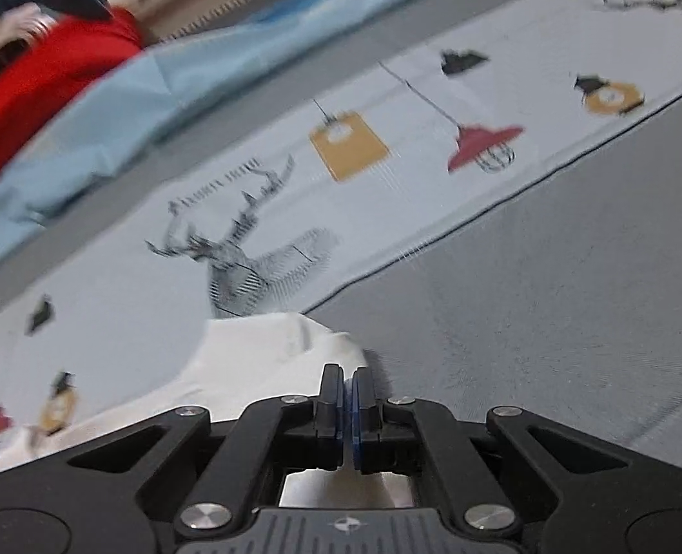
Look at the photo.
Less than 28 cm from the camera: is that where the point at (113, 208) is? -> no
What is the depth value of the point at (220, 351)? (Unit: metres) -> ~0.356 m
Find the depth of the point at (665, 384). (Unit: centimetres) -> ~21.6 cm
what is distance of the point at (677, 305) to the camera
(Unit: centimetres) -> ~23.9 cm
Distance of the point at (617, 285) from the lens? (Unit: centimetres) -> ~26.7 cm
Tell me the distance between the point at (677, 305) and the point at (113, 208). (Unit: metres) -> ~0.679 m
